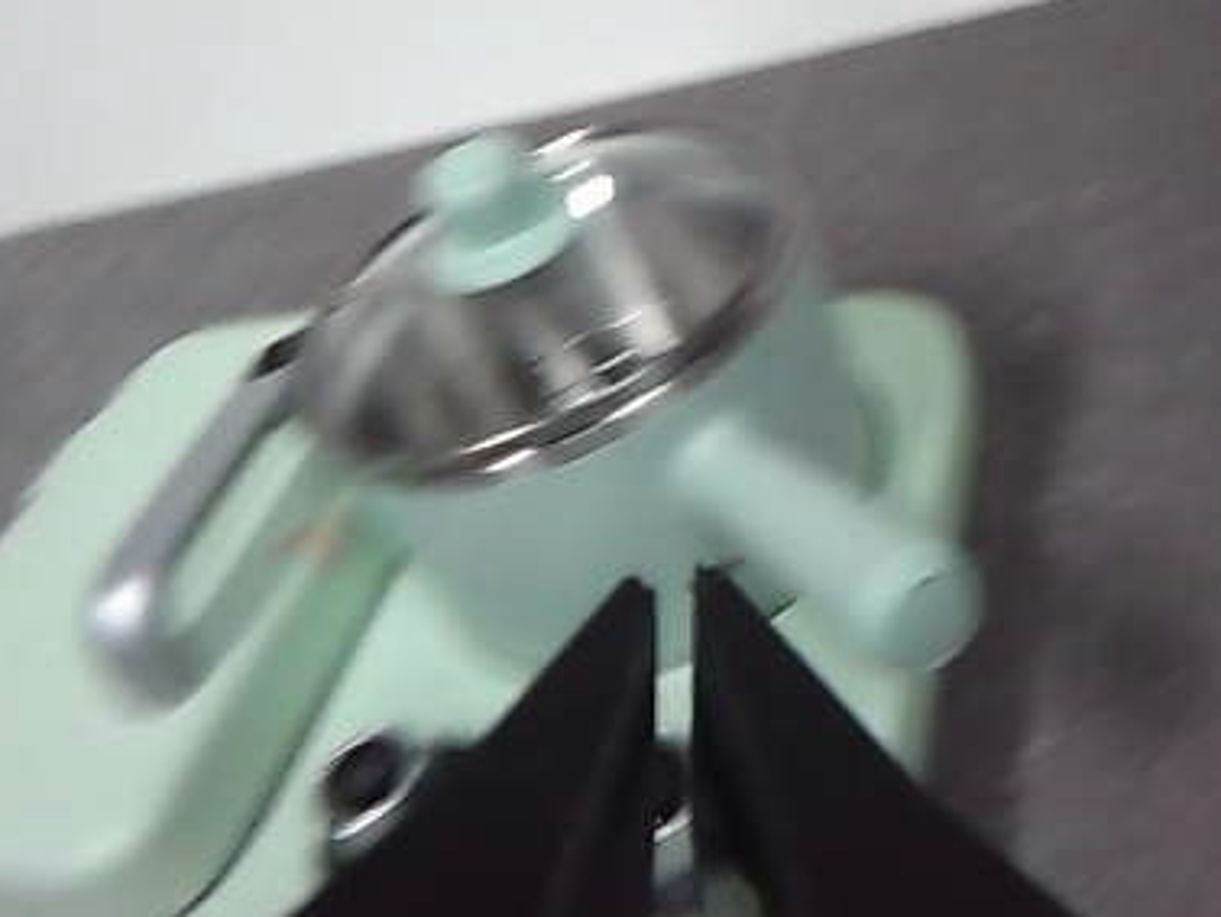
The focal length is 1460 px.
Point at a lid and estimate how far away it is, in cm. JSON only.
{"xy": [571, 277], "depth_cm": 41.7}
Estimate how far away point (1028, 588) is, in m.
0.451
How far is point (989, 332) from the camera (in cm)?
55.8
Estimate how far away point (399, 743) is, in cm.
39.4
